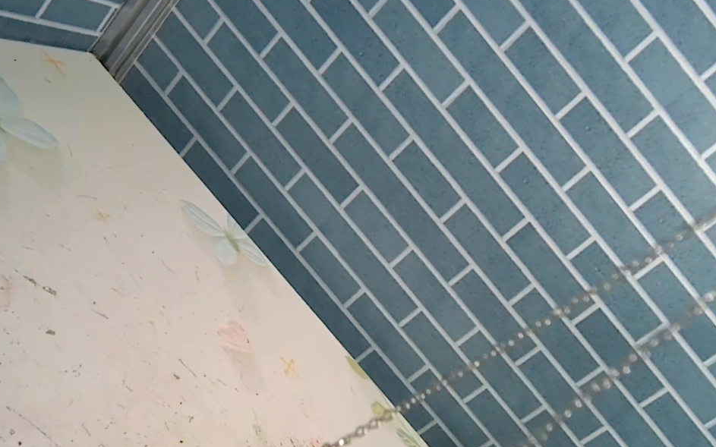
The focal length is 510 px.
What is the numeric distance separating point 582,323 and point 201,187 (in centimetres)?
46.7

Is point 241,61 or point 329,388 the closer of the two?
point 329,388

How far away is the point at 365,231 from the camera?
0.628 metres

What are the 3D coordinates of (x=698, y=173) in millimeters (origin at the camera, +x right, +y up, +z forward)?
(363, 48, 546)

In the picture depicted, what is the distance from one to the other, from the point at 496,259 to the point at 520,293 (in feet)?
0.158

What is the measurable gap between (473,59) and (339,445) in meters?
0.400

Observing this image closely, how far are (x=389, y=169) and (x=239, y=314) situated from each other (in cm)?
24.1

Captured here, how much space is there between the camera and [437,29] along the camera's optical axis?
0.568 metres

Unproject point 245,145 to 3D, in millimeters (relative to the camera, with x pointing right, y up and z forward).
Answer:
(-139, 88, 635)

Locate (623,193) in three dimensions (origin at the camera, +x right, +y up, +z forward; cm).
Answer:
(29.4, 2.9, 56.4)

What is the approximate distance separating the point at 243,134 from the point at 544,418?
501 millimetres

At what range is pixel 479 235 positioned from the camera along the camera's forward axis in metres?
0.603

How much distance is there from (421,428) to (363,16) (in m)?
0.485

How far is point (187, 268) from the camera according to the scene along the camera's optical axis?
460 mm

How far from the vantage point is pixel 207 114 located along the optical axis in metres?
0.635

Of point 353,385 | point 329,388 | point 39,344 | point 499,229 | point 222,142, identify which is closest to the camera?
point 39,344

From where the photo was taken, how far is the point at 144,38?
61.5cm

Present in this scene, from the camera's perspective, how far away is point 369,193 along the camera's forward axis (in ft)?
2.025

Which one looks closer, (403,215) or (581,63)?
(581,63)

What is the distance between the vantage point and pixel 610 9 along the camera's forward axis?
1.749 feet

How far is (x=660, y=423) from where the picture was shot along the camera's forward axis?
60.6cm

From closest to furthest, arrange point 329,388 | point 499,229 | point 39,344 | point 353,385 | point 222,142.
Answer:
point 39,344 → point 329,388 → point 353,385 → point 499,229 → point 222,142

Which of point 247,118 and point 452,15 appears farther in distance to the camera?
point 247,118
